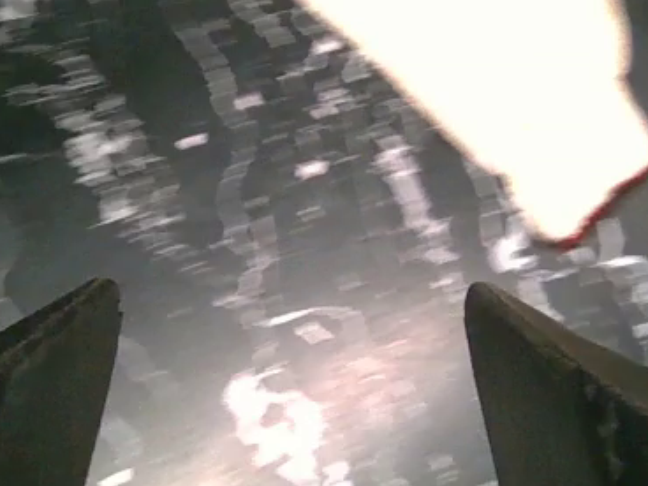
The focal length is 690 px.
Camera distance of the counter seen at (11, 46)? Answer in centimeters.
22.5 centimeters
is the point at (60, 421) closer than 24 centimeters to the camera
Yes
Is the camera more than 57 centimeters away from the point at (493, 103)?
No
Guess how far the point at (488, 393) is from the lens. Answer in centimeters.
13.0 centimeters
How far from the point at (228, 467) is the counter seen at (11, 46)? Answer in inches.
6.8 inches
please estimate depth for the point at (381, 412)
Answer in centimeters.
29.0 centimeters
